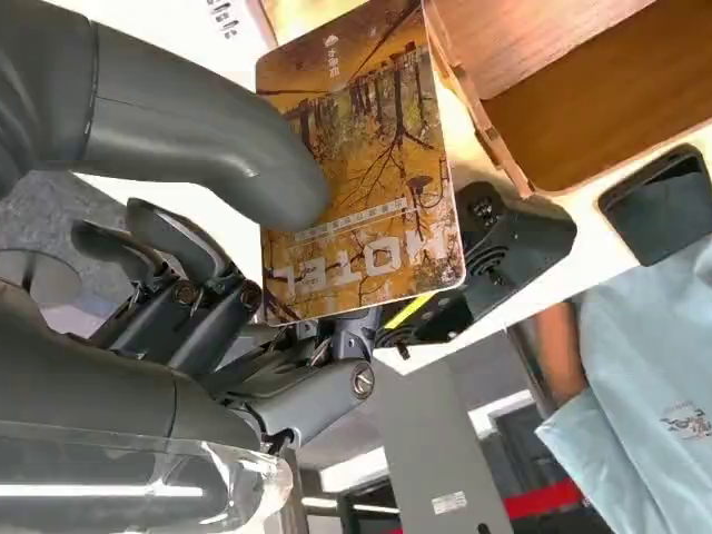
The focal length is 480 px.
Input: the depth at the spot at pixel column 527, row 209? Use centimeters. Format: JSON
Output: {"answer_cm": 37.3}
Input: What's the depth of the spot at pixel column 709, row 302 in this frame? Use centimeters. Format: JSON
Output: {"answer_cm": 73.9}
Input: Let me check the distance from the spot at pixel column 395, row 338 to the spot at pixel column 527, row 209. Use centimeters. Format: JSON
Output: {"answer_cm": 15.5}
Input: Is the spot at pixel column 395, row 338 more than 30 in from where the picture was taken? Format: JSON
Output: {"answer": false}
